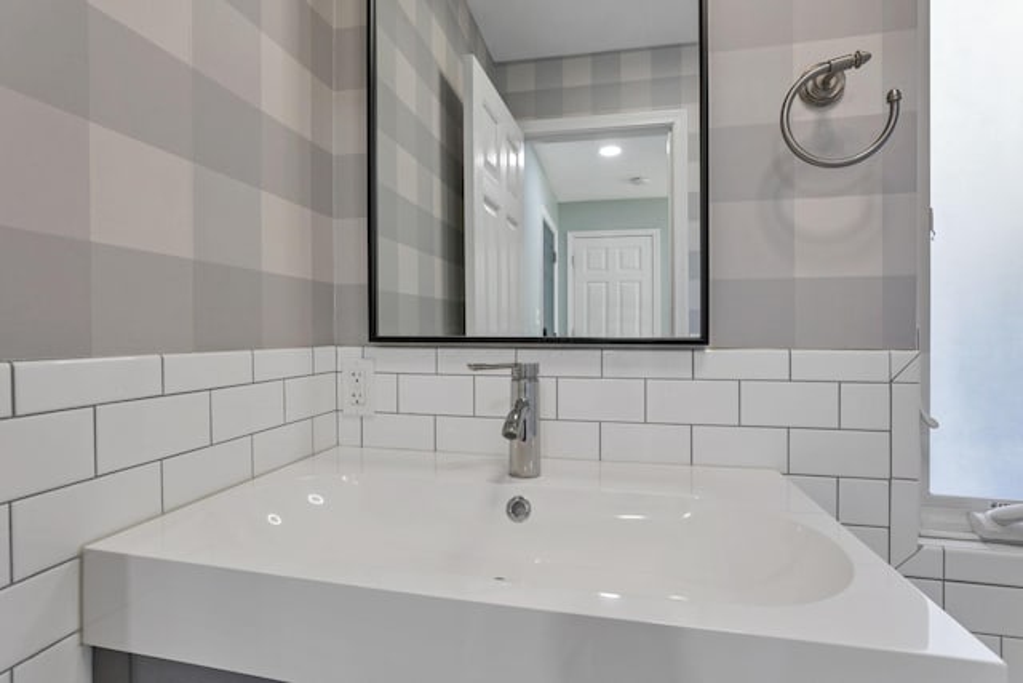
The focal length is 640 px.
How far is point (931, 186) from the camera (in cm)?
106.0
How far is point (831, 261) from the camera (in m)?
0.99
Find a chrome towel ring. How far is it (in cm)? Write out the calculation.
Position in the image: (827, 95)
Edge pixels: (830, 59), (836, 167)
Size in pixels = √((836 − 830)² + (167 − 59)²) = 108 px
Actual size ≈ 16.5 cm
Depth = focal length × actual size / size in pixels = 640 × 16.5 / 108 = 97.8 cm
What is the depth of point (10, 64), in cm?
62.7
